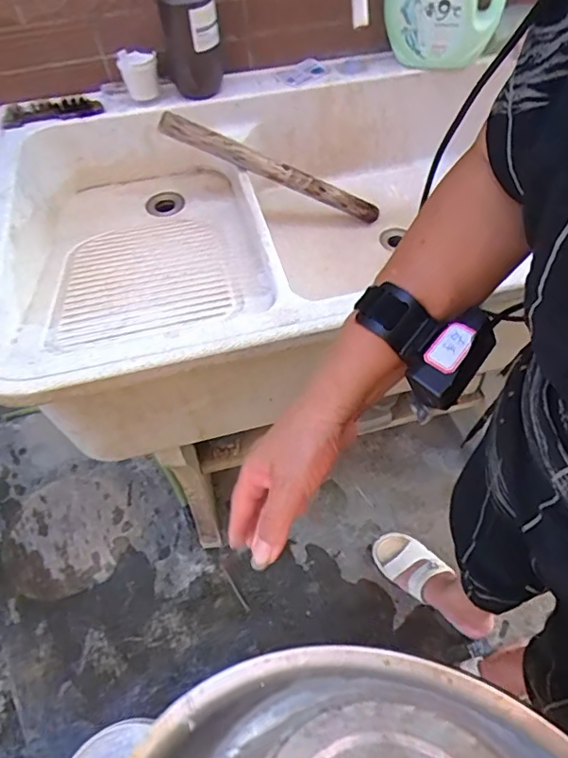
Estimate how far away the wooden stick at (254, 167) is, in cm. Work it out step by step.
Opposite edges: (160, 120), (377, 218)
Physical span ≈ 39.5 cm
Span in the image = √((377 - 160)² + (218 - 120)²) = 238 px
Focal length ≈ 540 px
Distance = focal length · physical span / span in the image = 540 · 39.5 / 238 = 89.6 cm
